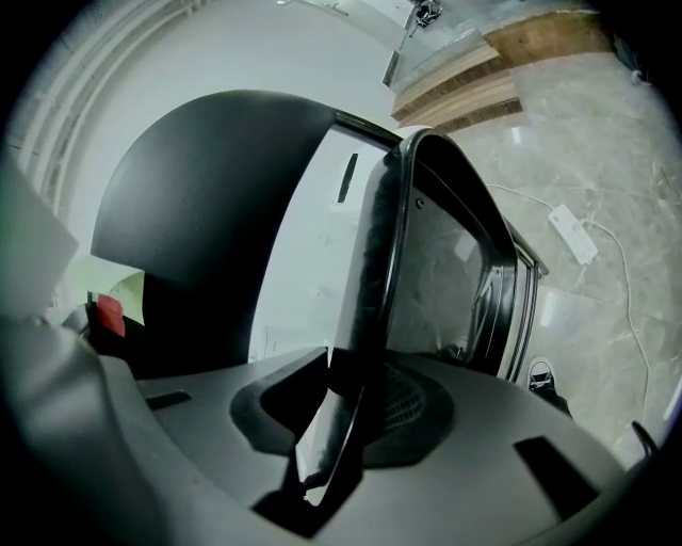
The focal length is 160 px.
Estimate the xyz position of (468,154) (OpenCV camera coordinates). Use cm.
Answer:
(74.9, -67.0, 68.6)

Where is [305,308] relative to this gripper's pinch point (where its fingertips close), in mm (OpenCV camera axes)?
(-254, 245, 1028)

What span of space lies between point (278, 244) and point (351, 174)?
0.604m

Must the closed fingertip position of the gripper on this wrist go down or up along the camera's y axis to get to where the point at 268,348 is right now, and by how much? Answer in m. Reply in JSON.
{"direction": "down", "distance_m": 0.356}

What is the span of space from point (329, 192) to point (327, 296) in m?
0.754

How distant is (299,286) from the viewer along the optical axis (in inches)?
43.02

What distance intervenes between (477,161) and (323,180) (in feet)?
3.160

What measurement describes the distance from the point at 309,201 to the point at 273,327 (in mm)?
812

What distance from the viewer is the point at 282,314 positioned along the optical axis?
1074mm

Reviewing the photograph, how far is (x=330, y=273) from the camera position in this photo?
3.826 feet

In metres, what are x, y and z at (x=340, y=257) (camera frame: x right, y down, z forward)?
(-0.006, -0.074, 1.175)

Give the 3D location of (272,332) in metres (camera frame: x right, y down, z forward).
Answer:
(-0.356, 0.333, 0.763)

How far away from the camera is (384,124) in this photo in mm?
1134

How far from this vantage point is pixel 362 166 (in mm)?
714

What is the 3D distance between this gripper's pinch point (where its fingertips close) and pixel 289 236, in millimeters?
992

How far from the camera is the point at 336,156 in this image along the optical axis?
1032 mm

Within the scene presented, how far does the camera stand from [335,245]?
3.750ft

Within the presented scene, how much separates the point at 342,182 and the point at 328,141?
0.523 meters

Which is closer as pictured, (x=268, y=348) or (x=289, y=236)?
(x=268, y=348)

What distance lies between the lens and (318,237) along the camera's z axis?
42.72 inches

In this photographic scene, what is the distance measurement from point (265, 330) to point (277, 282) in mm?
353

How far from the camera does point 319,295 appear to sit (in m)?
1.162
